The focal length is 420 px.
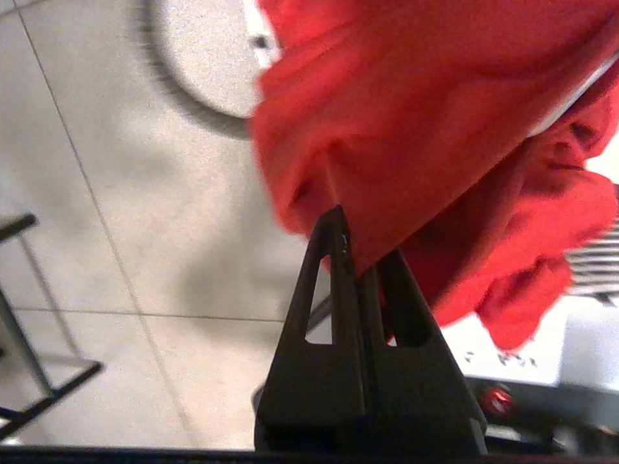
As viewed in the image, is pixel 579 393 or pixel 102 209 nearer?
pixel 579 393

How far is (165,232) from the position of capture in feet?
2.70

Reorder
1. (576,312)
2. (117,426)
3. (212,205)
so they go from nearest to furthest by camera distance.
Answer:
(576,312)
(212,205)
(117,426)

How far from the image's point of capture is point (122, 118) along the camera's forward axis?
75.3 centimetres

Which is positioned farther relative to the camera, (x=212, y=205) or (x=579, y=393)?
(x=212, y=205)

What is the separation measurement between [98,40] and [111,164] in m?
0.22

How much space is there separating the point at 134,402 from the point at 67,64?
2.716 feet

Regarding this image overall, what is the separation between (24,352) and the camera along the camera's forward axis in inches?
36.94

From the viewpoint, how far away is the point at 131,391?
1089mm

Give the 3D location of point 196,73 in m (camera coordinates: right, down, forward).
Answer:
(-0.177, -0.249, 0.665)

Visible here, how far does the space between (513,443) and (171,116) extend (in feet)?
2.19

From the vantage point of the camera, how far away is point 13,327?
0.91 metres

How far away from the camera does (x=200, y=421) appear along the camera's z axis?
3.384ft

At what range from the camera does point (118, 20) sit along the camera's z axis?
2.226 feet

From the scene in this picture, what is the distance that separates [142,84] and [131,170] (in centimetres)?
16.5

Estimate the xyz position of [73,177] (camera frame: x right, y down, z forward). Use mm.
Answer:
(-476, -110, 854)

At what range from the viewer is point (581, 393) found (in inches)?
14.19

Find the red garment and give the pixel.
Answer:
[427, 129]
